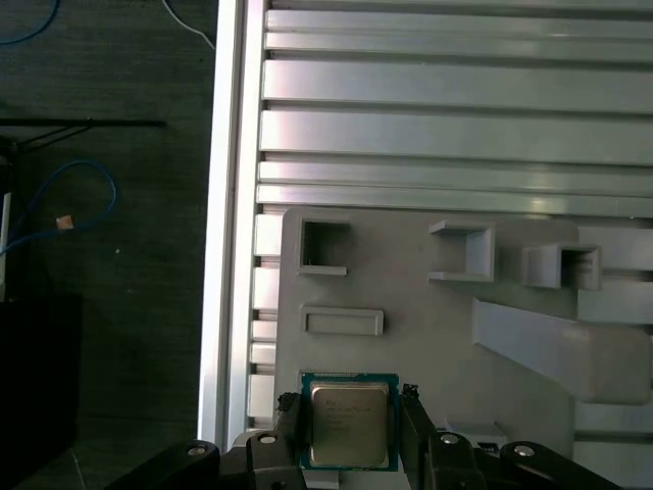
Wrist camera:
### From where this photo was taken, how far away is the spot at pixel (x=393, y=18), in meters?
0.310

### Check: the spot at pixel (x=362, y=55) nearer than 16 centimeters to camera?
No.

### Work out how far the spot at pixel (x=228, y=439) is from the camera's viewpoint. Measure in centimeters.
30.1

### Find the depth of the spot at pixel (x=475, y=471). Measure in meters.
0.095

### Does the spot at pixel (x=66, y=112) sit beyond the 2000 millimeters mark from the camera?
No.

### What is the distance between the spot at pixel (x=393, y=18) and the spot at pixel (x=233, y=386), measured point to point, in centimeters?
30.6

